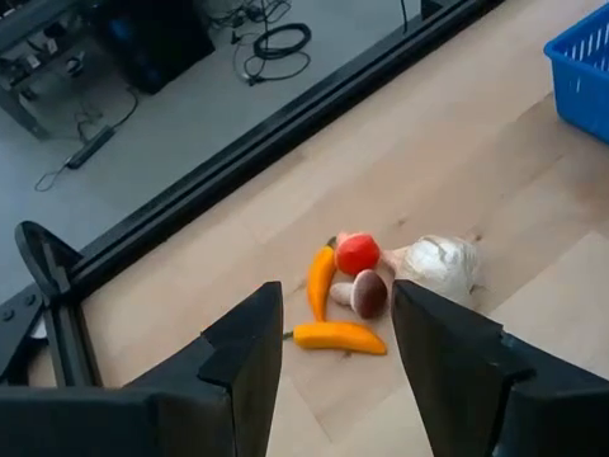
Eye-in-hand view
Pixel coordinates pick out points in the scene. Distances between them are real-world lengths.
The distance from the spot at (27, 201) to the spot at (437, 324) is 235.7 centimeters.
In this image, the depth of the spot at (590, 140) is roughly 27.9 centimeters.
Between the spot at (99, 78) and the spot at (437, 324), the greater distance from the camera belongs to the spot at (99, 78).
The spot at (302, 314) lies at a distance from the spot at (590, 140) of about 22.6 centimeters.
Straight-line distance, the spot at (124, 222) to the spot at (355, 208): 156.1 centimeters.
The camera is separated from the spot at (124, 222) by 166.2 centimeters.
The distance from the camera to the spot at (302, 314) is 26.8 centimeters.
